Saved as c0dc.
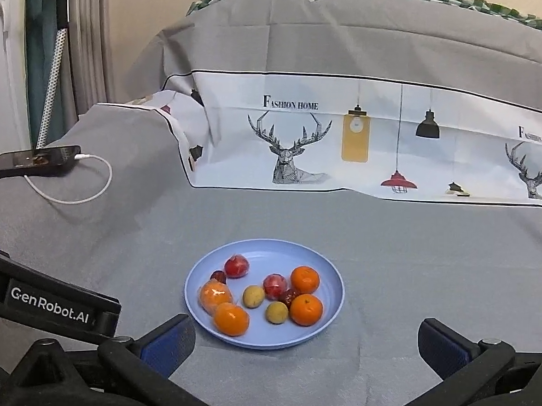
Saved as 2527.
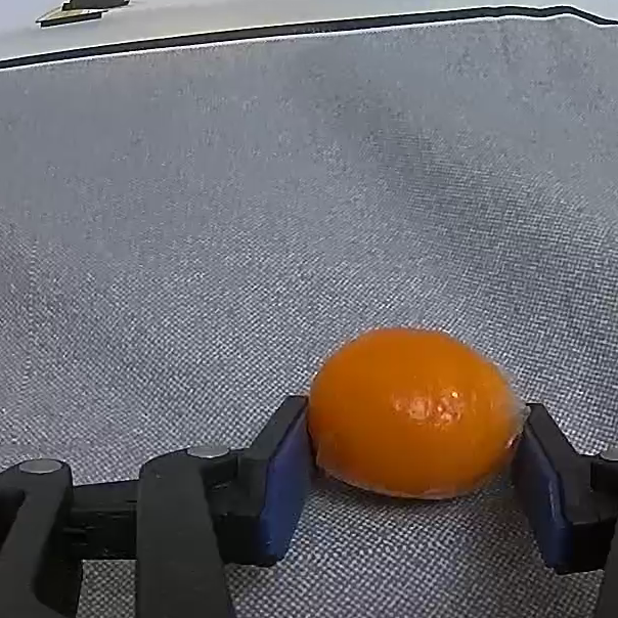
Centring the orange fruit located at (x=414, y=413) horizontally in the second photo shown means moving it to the left.
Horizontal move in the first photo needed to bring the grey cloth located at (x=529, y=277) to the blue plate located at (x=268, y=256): left.
